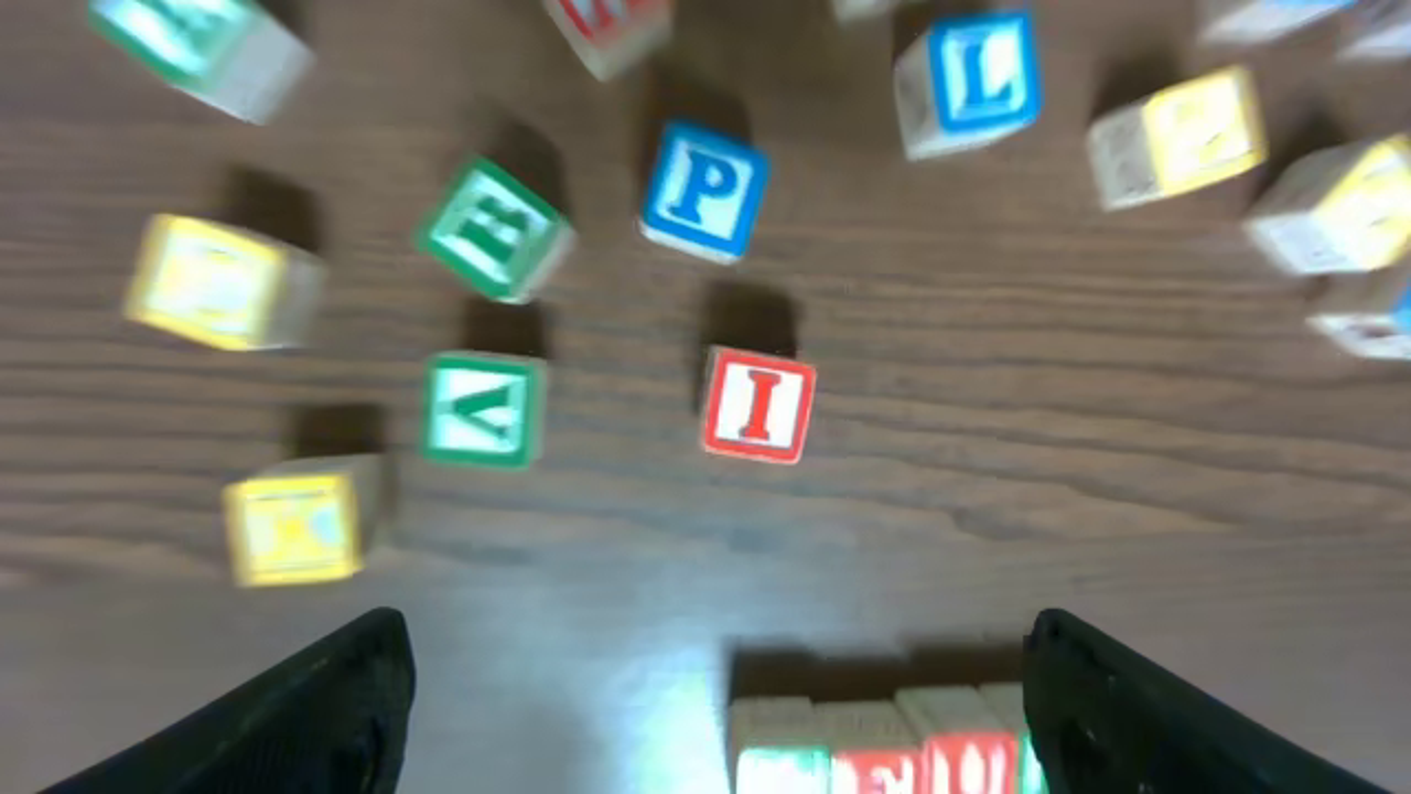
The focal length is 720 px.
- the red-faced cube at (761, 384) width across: 0.030 m.
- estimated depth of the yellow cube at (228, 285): 0.193 m.
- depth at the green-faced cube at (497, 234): 0.197 m.
